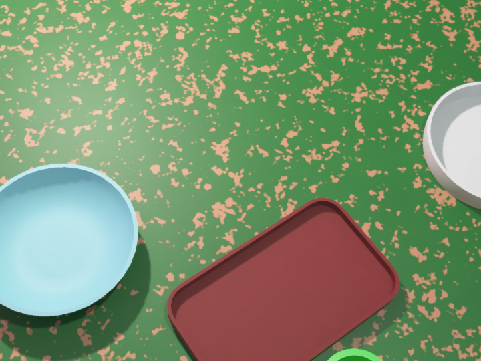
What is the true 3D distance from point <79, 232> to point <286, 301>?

161 mm

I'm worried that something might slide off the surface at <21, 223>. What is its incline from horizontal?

19°

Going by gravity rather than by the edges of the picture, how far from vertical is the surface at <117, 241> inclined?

54°

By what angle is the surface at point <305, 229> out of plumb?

90°

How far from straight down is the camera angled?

28°

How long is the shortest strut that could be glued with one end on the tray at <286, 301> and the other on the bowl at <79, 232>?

35 mm

